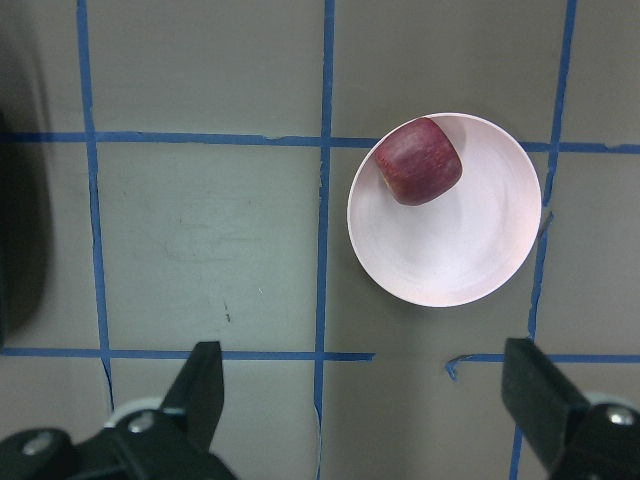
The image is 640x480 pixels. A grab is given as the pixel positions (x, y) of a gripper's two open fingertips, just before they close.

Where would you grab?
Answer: [[374, 186], [456, 139]]

